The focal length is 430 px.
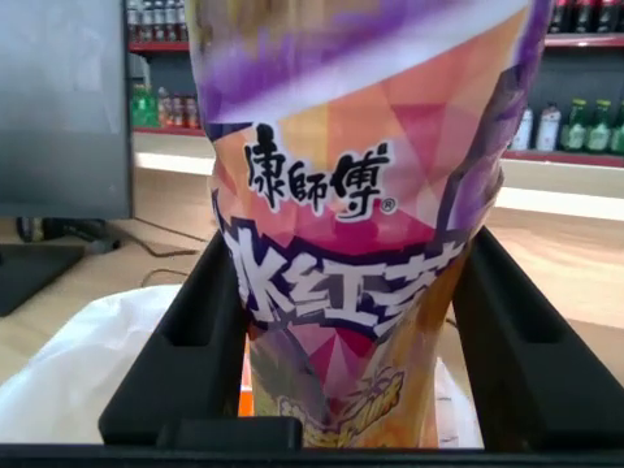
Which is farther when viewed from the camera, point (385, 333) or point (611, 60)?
point (611, 60)

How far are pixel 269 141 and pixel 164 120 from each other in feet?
7.404

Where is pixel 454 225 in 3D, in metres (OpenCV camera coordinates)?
(0.025, -0.001, 0.074)

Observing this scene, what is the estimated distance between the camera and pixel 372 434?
0.103 meters

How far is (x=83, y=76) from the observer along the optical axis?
1.652 ft

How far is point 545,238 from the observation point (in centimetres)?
48.2

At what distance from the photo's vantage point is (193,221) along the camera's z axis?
0.668 meters

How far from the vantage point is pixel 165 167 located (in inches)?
20.95

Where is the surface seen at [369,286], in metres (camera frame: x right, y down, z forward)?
(0.010, 0.009, 0.074)

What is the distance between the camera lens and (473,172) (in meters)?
0.069

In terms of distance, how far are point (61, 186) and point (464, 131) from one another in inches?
22.46

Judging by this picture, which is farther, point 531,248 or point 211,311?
point 531,248

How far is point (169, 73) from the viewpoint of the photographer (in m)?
2.267

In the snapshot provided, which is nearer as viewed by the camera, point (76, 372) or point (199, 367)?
point (199, 367)

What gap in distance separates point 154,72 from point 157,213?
1922 millimetres

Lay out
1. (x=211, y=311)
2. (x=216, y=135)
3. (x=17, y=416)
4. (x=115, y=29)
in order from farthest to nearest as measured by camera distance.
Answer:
(x=115, y=29)
(x=17, y=416)
(x=211, y=311)
(x=216, y=135)

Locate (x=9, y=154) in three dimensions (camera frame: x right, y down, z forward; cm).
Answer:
(-37.4, -9.9, 52.7)

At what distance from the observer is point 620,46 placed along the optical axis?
1.539 metres

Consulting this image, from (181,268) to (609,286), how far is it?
553mm

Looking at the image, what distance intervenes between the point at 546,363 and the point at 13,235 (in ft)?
2.726

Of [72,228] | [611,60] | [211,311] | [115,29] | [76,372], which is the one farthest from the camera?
[611,60]

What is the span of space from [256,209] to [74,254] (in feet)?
2.237

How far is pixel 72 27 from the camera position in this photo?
497 mm
